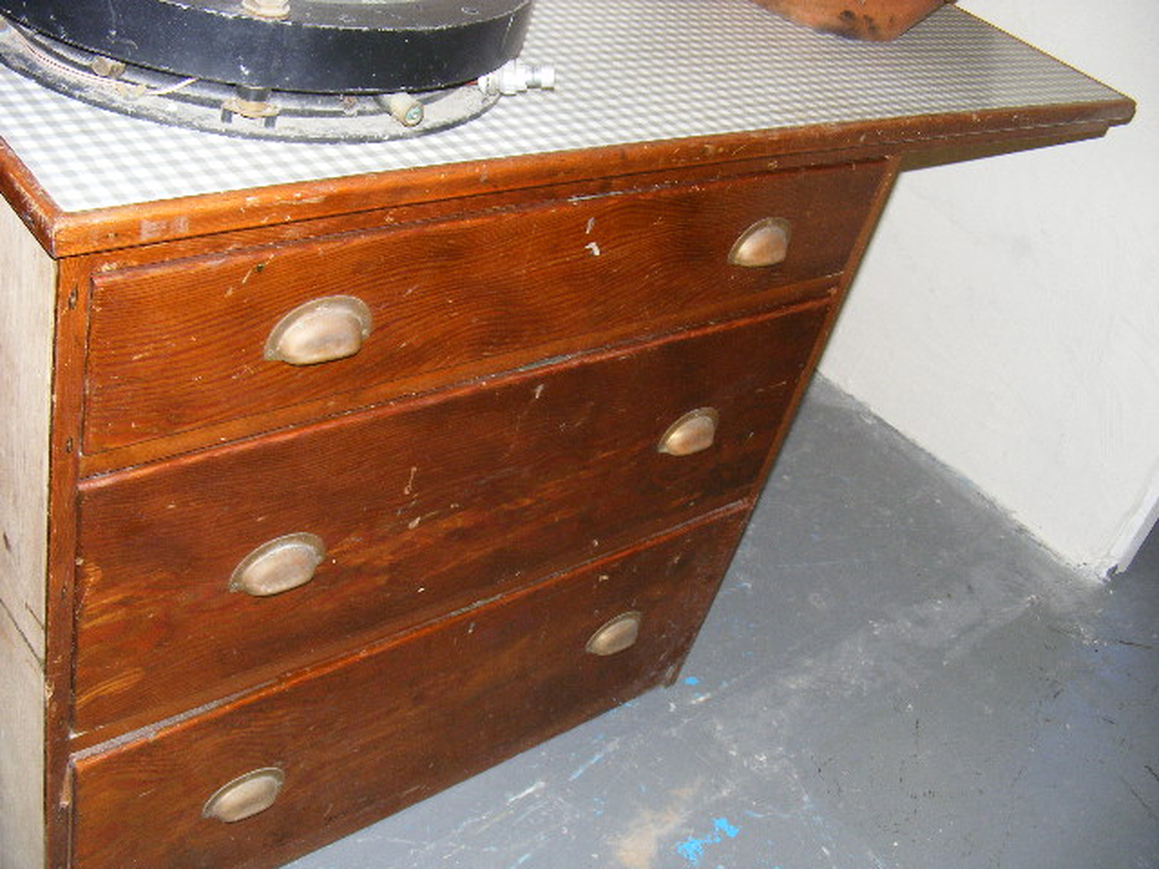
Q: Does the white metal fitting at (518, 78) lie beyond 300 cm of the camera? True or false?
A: false
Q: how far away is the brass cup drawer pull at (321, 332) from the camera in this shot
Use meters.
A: 1.440 m
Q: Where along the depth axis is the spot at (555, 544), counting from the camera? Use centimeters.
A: 185.9 cm
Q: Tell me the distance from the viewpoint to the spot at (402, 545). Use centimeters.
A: 168.7 cm
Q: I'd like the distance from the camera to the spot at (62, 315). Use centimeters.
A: 130.7 cm
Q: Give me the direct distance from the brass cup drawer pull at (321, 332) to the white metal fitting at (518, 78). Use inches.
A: 11.5 in
